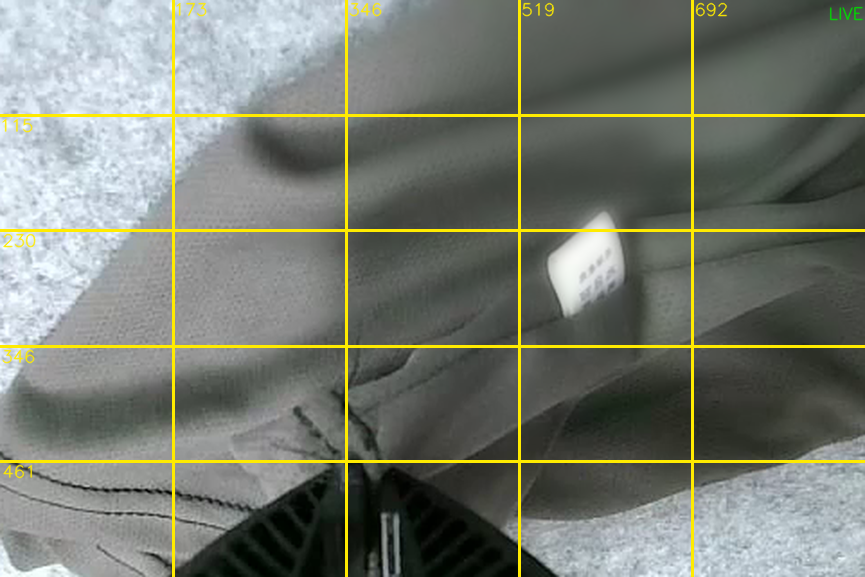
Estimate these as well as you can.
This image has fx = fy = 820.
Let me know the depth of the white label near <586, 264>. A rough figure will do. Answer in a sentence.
The white label near <586, 264> is at a depth of 17 cm.
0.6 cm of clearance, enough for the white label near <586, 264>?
No.
